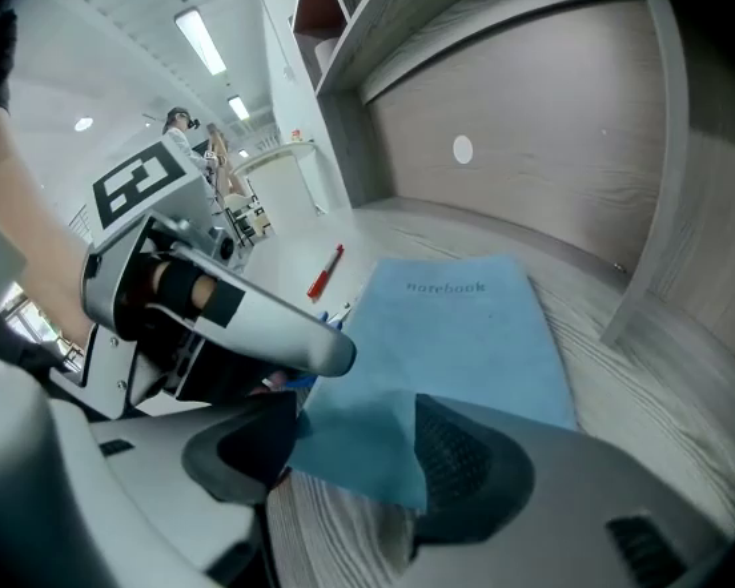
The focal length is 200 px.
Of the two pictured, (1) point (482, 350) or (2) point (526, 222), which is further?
(2) point (526, 222)

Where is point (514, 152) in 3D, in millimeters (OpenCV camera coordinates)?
(203, -194, 208)

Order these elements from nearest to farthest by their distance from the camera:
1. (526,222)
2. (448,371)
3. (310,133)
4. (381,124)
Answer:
1. (448,371)
2. (526,222)
3. (381,124)
4. (310,133)

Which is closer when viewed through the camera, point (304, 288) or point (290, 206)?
point (304, 288)

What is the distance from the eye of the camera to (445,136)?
301mm

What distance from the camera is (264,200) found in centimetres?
98.6

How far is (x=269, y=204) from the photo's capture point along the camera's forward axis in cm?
99.9

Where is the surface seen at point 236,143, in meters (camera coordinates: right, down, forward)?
(-3.149, -3.718, 3.649)

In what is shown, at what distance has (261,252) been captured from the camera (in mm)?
478

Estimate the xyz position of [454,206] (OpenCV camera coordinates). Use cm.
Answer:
(18.0, -17.9, 37.8)

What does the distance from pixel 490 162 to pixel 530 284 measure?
0.696ft

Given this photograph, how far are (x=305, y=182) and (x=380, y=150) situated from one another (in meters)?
0.744

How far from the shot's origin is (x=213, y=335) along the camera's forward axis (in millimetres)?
70

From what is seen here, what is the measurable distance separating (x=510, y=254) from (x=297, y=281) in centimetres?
28.8

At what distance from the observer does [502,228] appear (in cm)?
26.5

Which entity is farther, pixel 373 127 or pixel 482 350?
pixel 373 127

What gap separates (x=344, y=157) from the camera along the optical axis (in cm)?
49.0

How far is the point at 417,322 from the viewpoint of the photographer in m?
0.158

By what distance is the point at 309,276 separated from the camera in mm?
294

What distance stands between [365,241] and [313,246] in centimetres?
11.6

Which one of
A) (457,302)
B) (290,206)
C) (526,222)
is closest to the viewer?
(457,302)

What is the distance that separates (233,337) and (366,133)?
0.612 metres

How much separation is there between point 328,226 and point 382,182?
8.92 inches
